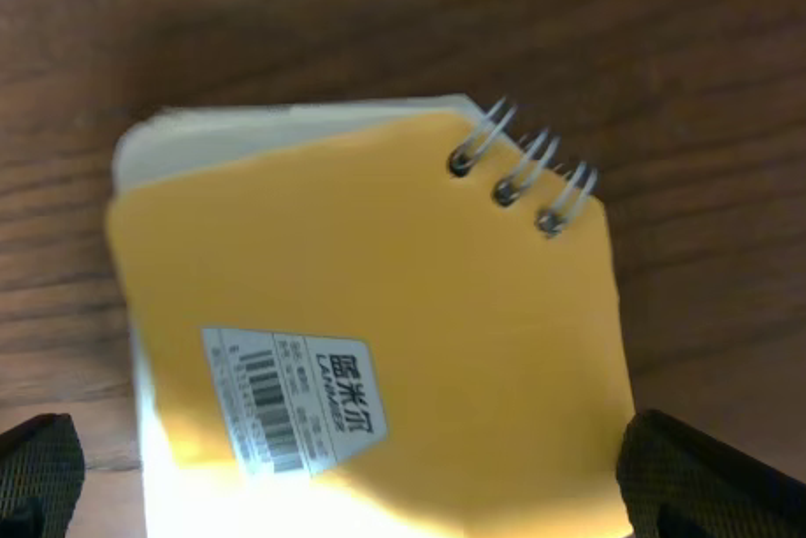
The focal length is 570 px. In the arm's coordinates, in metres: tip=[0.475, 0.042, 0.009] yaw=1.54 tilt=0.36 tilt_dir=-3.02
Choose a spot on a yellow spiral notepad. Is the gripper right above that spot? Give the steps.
Yellow spiral notepad: at (369, 340)
Where the gripper would land: (344, 458)
Error right in the image ≈ 0.004 m
Error up in the image ≈ 0.020 m
Image right, in the arm's axes = (cos(yaw), sin(yaw)) = (cos(1.54), sin(1.54)) = (0.031, 1.000)
Image up, in the arm's axes = (-sin(yaw), cos(yaw)) = (-1.000, 0.031)
Move = error right × image right + error up × image up = 0.004 × (0.031, 1.000) + 0.020 × (-1.000, 0.031) = (-0.020, 0.005) m
Target = tip + move = (0.475, 0.042) + (-0.020, 0.005) = (0.455, 0.047) m
Distance to move = √((-0.020)² + 0.005²) = 0.021 m
Lined up (within 0.02 m)? 0.021 ≥ 0.02, so no
